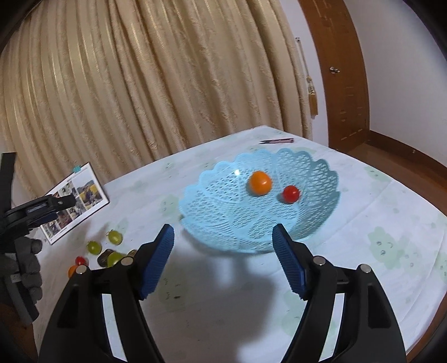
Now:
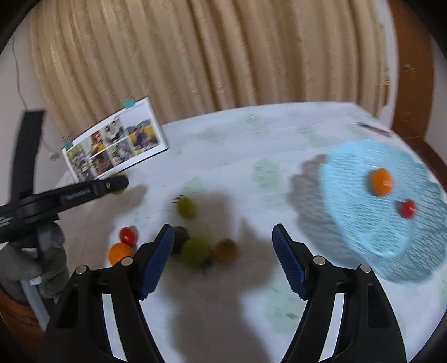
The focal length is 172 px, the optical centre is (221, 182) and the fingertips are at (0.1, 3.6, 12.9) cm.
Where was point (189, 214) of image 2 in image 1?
[116, 240]
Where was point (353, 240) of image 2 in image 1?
[228, 237]
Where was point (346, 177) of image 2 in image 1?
[223, 190]
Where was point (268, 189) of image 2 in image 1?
[167, 216]
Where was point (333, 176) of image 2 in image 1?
[209, 193]
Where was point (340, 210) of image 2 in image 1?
[217, 217]
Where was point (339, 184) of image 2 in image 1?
[216, 197]
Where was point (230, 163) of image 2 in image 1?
[147, 204]
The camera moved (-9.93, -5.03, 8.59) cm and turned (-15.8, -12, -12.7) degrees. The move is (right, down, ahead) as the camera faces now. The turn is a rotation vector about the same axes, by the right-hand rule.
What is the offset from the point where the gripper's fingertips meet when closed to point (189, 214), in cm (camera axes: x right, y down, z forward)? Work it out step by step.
Same point in image 1: (116, 240)
Lens distortion: too large to triangulate
Depth ≈ 21.9 cm
Right of the camera = (x - centre x) · depth / focal length = (189 - 221) · 21.9 / 172 = -4.1 cm
Down from the camera = (y - centre y) · depth / focal length = (214 - 182) · 21.9 / 172 = 4.1 cm
Offset = (right, down, depth) - fingertips = (-4.1, 4.1, 21.9) - (0.1, 3.6, 12.9) = (-4.2, 0.5, 9.0) cm
If I closed now, would that point be between the fingertips? no
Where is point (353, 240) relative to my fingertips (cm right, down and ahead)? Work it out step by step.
Same point in image 1: (228, 237)
Lens distortion: too large to triangulate
Depth ≈ 13.2 cm
Right of the camera ≈ 13.8 cm
Down from the camera ≈ 6.0 cm
Offset = (right, down, depth) - fingertips = (13.8, 6.0, 13.2) - (0.1, 3.6, 12.9) = (13.7, 2.4, 0.3) cm
If I closed now, would that point be between the fingertips? no
